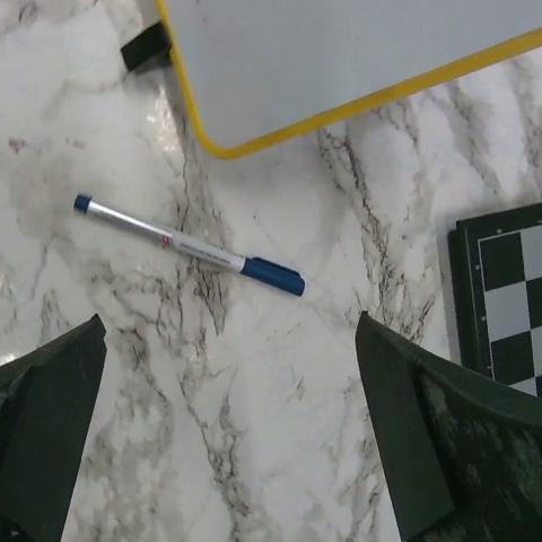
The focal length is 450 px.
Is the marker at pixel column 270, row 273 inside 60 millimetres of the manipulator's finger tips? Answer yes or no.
No

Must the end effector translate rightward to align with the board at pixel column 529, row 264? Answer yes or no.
Yes

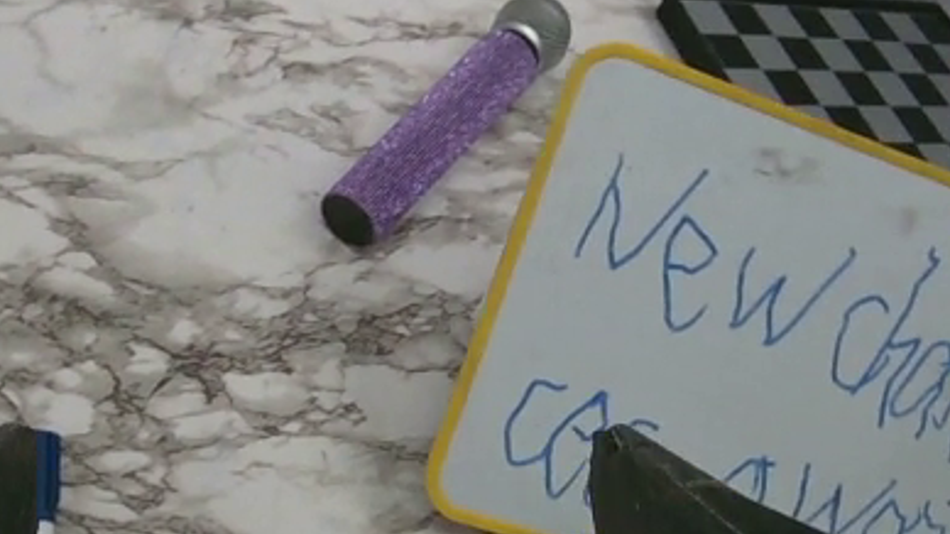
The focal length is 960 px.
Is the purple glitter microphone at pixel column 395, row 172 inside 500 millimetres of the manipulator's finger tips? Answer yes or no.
Yes

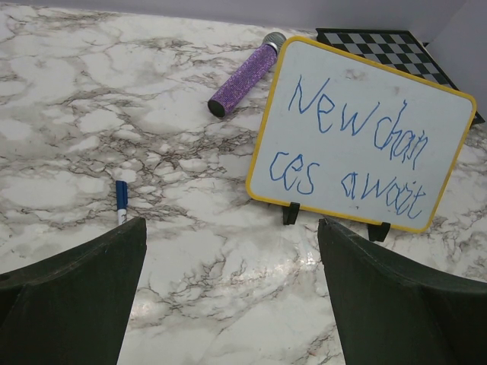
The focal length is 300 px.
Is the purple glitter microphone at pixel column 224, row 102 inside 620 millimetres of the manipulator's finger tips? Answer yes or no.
Yes

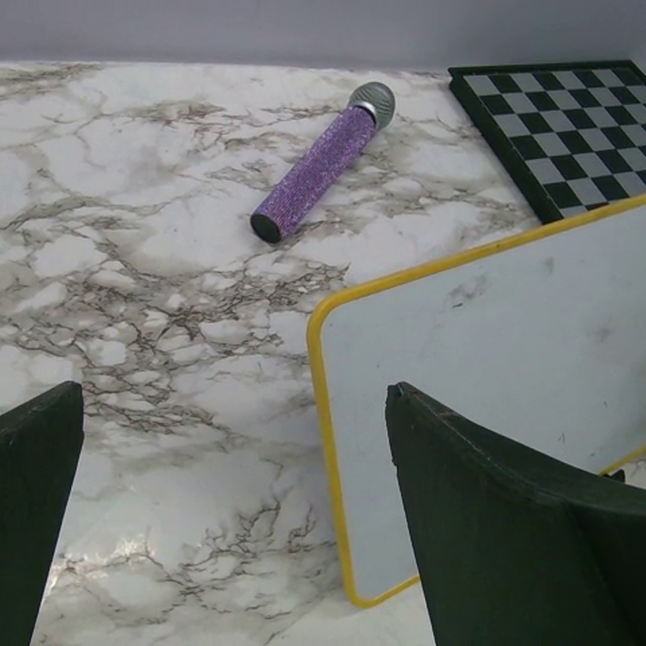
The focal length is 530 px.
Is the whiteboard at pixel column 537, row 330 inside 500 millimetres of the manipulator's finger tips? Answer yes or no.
Yes

